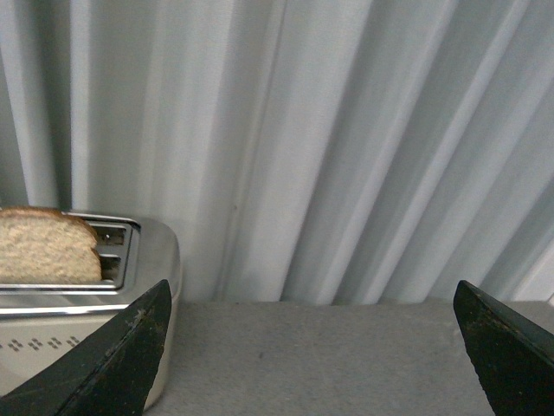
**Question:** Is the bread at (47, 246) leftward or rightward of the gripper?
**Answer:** Left, no doubt.

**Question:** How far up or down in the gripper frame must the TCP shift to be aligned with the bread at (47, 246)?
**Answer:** It's 4 inches down in the gripper's frame.

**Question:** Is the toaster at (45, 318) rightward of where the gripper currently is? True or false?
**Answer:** False.

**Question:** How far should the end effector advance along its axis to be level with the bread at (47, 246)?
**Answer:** Roughly 7 inches.

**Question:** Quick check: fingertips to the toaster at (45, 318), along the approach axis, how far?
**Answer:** Around 5 inches to go.

